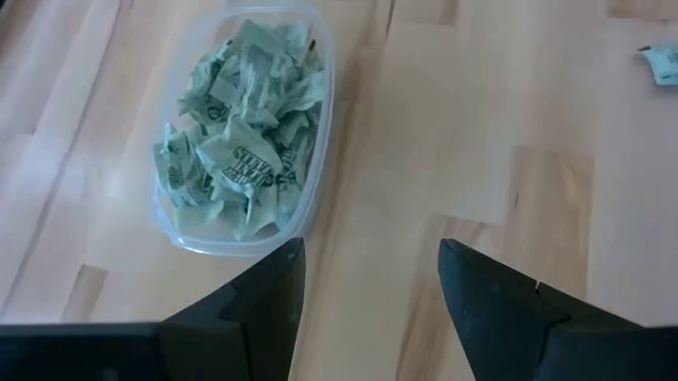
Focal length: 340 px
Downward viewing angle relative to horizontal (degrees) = 72°
